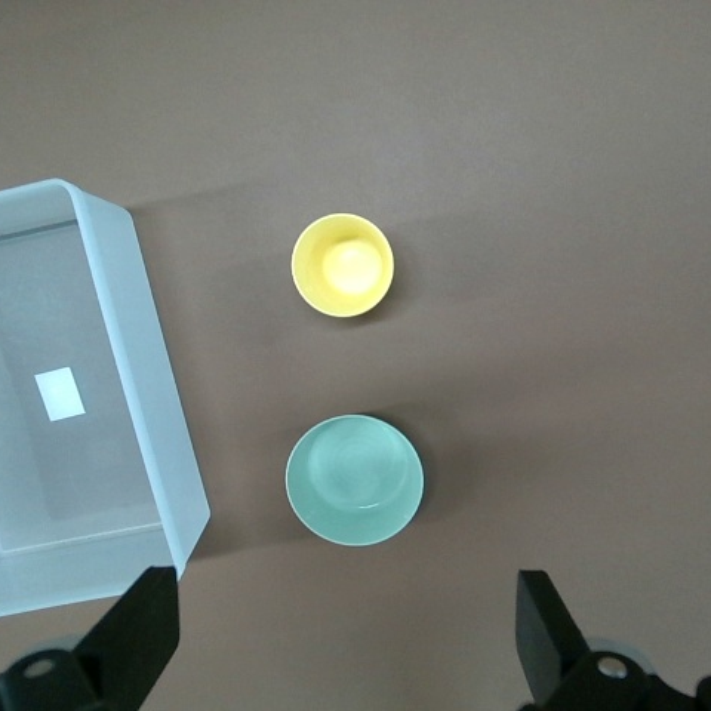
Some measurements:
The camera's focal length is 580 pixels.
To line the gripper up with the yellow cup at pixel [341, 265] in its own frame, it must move 116 mm up.
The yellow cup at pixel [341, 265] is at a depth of 506 mm.
